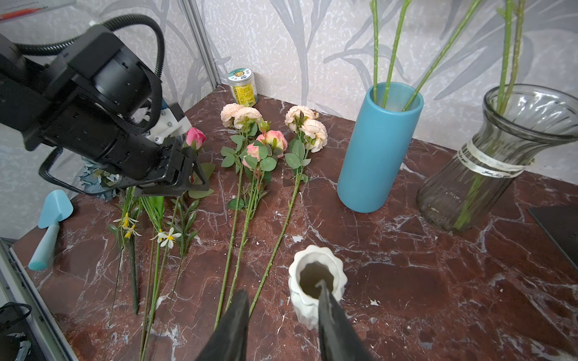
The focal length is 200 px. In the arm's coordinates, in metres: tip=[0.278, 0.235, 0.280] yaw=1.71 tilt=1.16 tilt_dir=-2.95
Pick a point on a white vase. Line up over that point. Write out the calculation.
White vase: at (306, 303)
Where the gripper would land: (303, 342)
Offset right in the picture ≈ 0.009 m
Offset up in the picture ≈ 0.015 m
Picture right, in the arm's axes = (cos(yaw), sin(yaw)) = (cos(1.71), sin(1.71)) = (-0.139, 0.990)
Picture up, in the arm's axes = (-sin(yaw), cos(yaw)) = (-0.990, -0.139)
Move = offset right × picture right + offset up × picture up = 0.009 × (-0.139, 0.990) + 0.015 × (-0.990, -0.139) = (-0.016, 0.007) m
New position = tip + move = (0.278, 0.235) + (-0.016, 0.007) = (0.262, 0.242) m
Length of the move = √((-0.016)² + 0.007²) = 0.017 m
Lined up before the move (within 0.02 m)? 0.017 < 0.02, so yes
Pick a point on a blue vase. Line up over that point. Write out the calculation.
Blue vase: at (384, 128)
Where the gripper would land: (303, 342)
Offset right in the picture ≈ 0.124 m
Offset up in the picture ≈ 0.202 m
Picture right, in the arm's axes = (cos(yaw), sin(yaw)) = (cos(1.71), sin(1.71)) = (-0.139, 0.990)
Picture up, in the arm's axes = (-sin(yaw), cos(yaw)) = (-0.990, -0.139)
Move = offset right × picture right + offset up × picture up = 0.124 × (-0.139, 0.990) + 0.202 × (-0.990, -0.139) = (-0.217, 0.095) m
New position = tip + move = (0.278, 0.235) + (-0.217, 0.095) = (0.061, 0.330) m
Length of the move = √((-0.217)² + 0.095²) = 0.237 m
Lined up before the move (within 0.02 m)? 0.237 ≥ 0.02, so no
